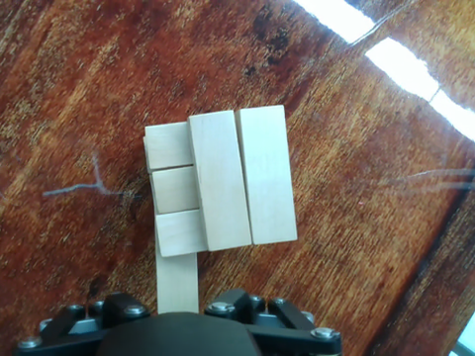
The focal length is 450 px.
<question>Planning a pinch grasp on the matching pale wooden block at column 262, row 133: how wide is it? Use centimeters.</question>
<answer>2.6 centimeters wide.</answer>
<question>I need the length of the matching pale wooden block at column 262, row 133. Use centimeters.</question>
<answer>Maybe 7.5 centimeters.</answer>
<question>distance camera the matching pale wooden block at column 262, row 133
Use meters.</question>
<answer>About 0.247 meters from the camera.</answer>
